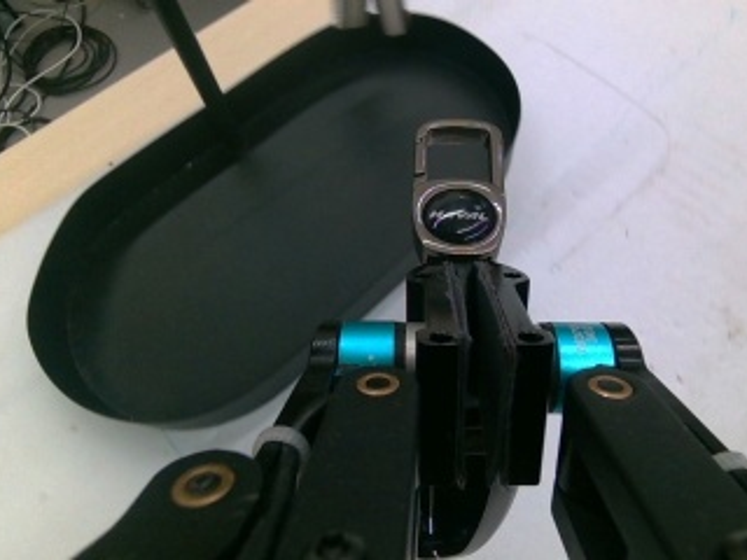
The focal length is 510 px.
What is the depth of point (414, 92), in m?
0.336
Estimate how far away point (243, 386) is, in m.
0.263
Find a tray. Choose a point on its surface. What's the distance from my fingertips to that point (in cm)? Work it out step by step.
Where the fingertips would meet: at (456, 313), depth ~ 11.4 cm
Tray: at (211, 269), depth ~ 28.9 cm
Forward = object depth - fingertip depth = 28.9 - 11.4 = 17.5 cm
Right of the fingertips ~ -12.5 cm
Down from the fingertips ~ -1.4 cm
Distance = sqrt(forward**2 + right**2 + down**2) = sqrt(17.5**2 + (-12.5)**2 + (-1.4)**2) = 21.6 cm
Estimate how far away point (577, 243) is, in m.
0.289
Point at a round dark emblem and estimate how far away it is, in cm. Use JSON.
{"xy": [456, 215], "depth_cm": 13.1}
